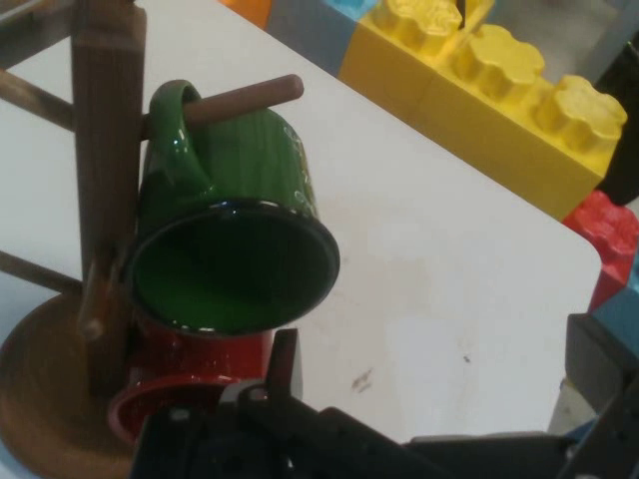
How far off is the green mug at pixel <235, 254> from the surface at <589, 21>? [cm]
I get 245.3 cm.
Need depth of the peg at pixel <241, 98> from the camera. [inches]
About 8.7 in.
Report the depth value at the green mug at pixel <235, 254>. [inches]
I'd say 11.9 in.
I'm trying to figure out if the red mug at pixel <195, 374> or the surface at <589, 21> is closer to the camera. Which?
Going with the red mug at pixel <195, 374>.
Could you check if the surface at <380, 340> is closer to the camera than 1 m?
yes
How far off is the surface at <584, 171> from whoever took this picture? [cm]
92.4 cm from the camera.
